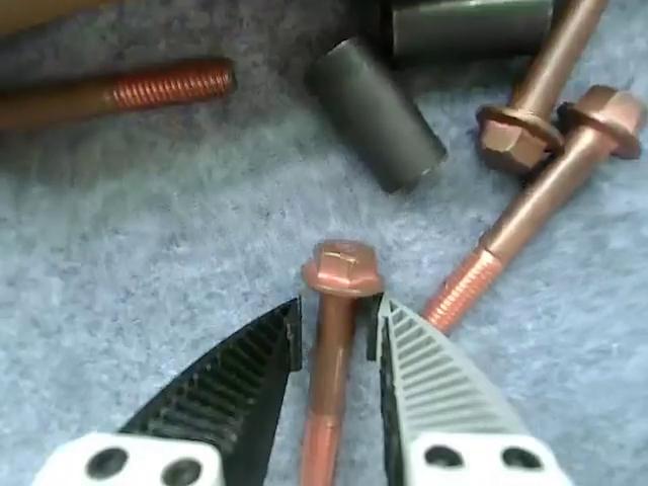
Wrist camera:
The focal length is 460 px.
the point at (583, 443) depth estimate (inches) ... 5.1
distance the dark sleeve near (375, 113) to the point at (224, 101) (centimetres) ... 3.8
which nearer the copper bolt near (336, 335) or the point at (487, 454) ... point at (487, 454)
